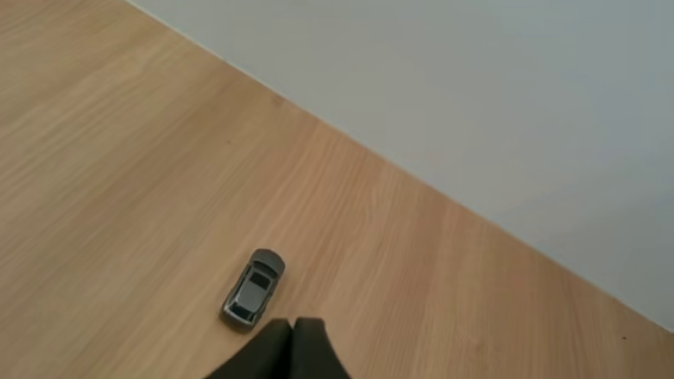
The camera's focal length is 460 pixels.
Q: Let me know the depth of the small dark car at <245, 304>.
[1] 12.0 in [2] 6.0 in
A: 1
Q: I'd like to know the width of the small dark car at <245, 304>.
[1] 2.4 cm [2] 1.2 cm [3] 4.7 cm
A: 1
